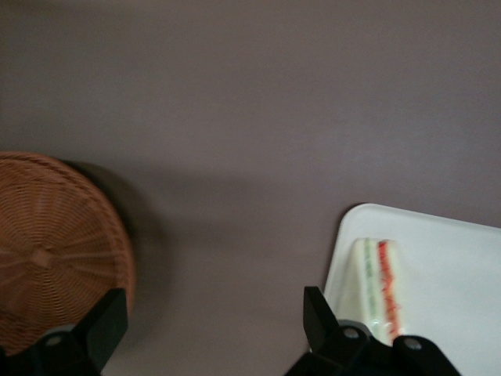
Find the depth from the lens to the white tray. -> 38.9 cm
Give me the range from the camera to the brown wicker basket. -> 41.5 cm
